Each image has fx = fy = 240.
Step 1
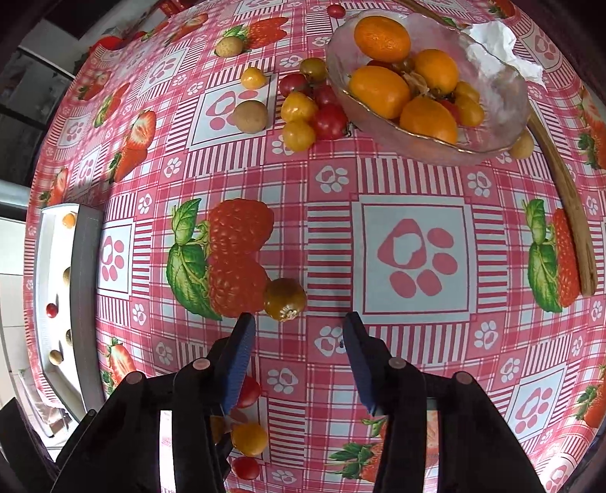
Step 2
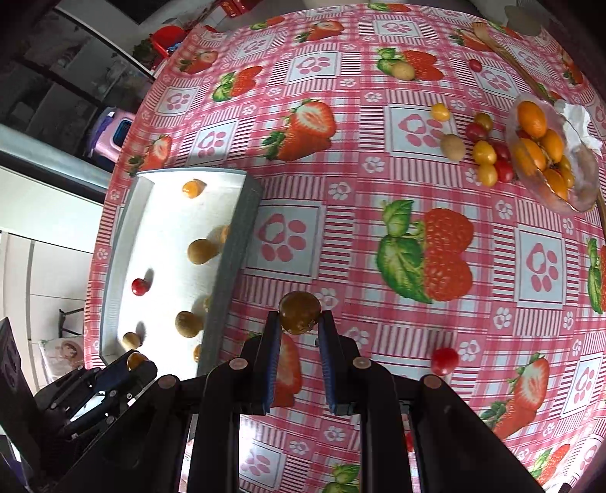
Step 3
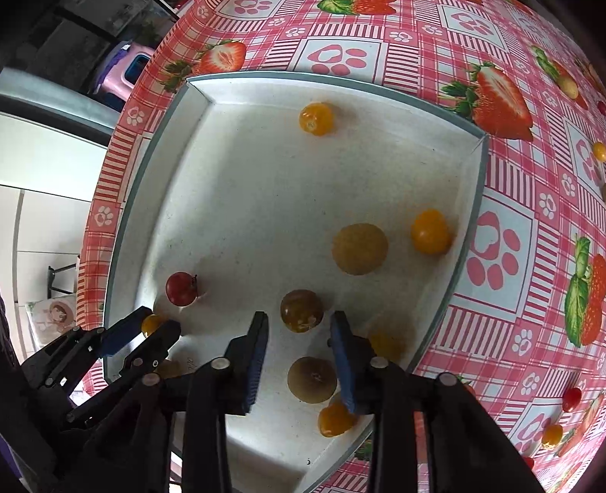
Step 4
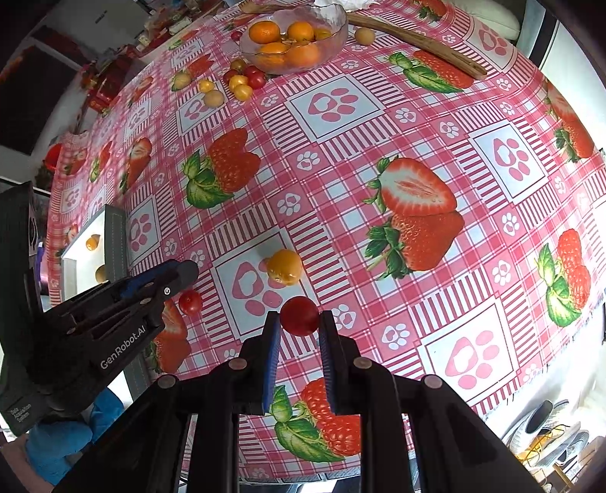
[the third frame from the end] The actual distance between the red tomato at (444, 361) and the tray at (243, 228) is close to 7.9 inches.
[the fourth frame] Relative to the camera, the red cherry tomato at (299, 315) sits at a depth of 4.6 inches.
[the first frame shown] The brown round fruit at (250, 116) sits 5.3 inches from the camera.
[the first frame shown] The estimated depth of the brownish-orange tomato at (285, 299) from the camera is 4.5 inches.
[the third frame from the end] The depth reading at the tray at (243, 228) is 8.3 inches.
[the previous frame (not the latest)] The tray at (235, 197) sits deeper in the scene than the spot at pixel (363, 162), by 0.8 inches.
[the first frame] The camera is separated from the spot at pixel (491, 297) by 4.2 inches.
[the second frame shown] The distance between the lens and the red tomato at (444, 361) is 5.3 inches.
